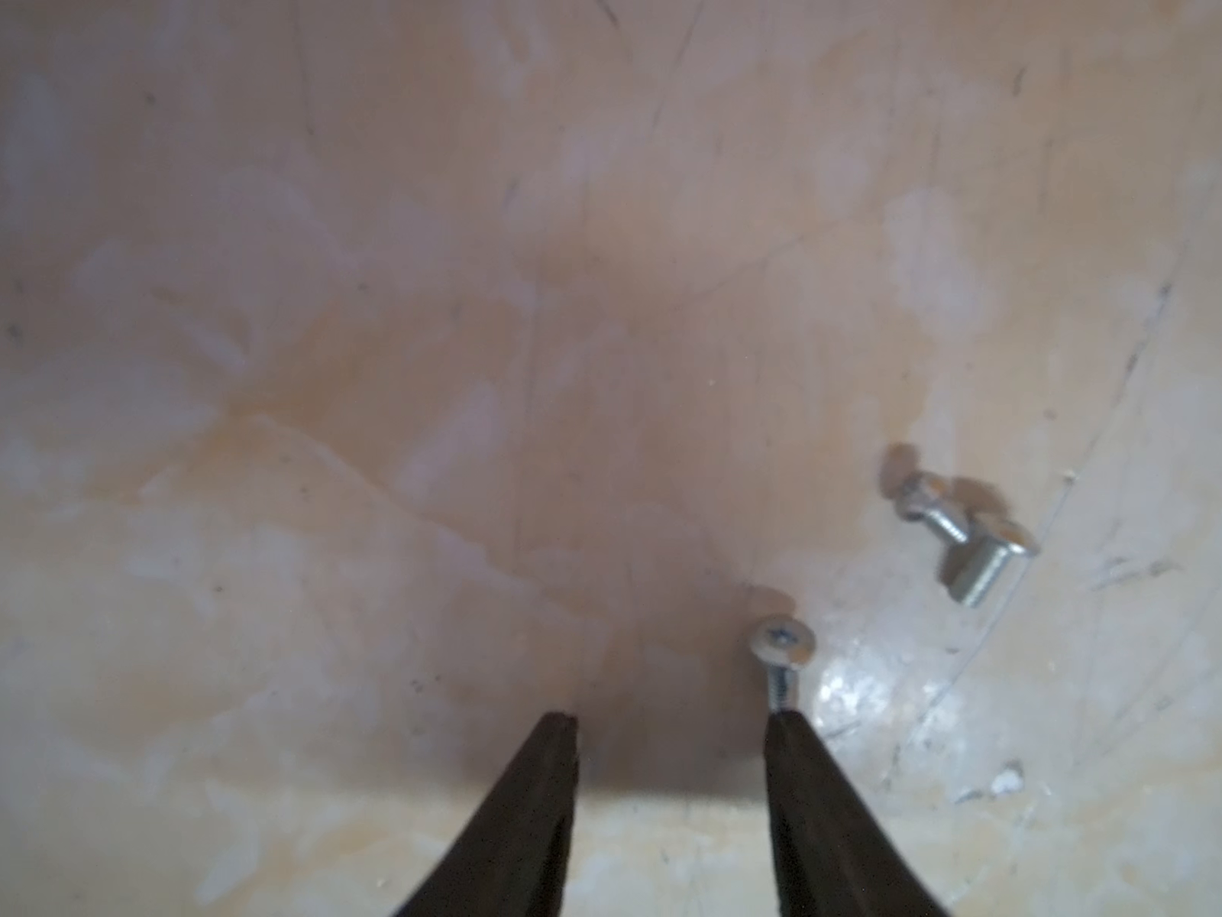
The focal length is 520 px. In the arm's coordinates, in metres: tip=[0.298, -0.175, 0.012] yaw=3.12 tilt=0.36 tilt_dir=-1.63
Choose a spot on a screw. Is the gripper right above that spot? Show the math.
Screw: at (1001, 536)
Spot straight below the gripper: (665, 727)
Offset right in the picture ≈ 0.058 m
Offset up in the picture ≈ 0.037 m
Picture right, in the arm's axes = (cos(yaw), sin(yaw)) = (cos(3.12), sin(3.12)) = (-1.000, 0.022)
Picture up, in the arm's axes = (-sin(yaw), cos(yaw)) = (-0.022, -1.000)
Move = offset right · picture right + offset up · picture up = 0.058 · (-1.000, 0.022) + 0.037 · (-0.022, -1.000) = (-0.059, -0.036) m
New position = tip + move = (0.298, -0.175) + (-0.059, -0.036) = (0.239, -0.211) m
Distance to move = √((-0.059)² + (-0.036)²) = 0.069 m
Lined up (within 0.02 m)? 0.069 ≥ 0.02, so no
